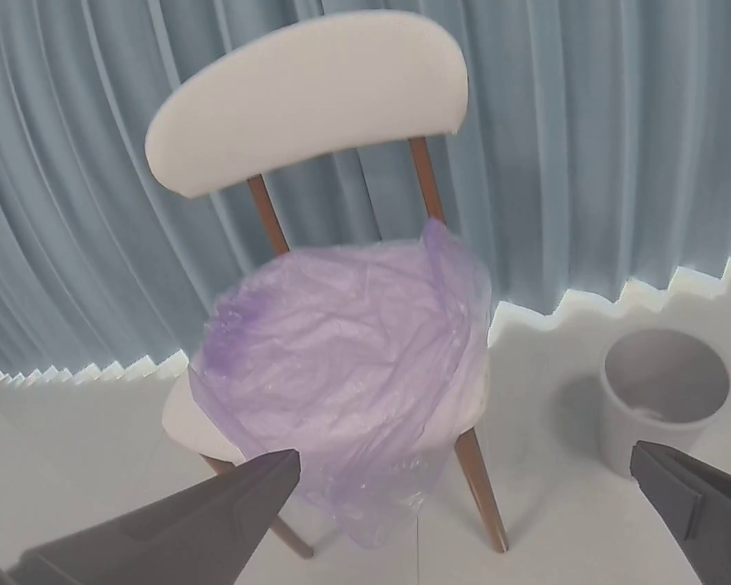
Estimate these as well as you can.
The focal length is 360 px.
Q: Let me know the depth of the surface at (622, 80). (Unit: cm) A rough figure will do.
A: 53 cm
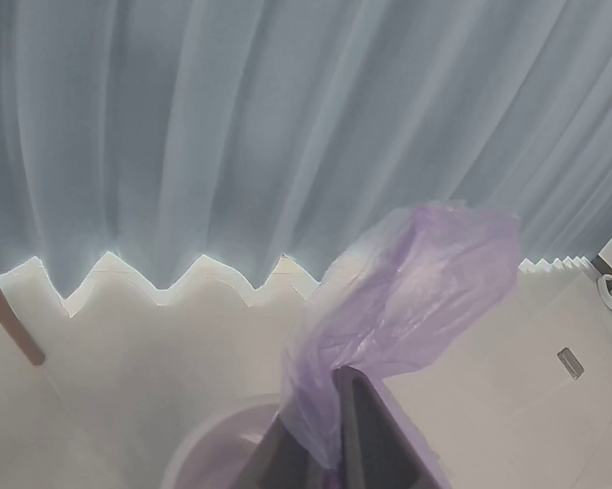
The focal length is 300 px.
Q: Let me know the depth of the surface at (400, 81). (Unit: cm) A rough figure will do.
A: 45 cm
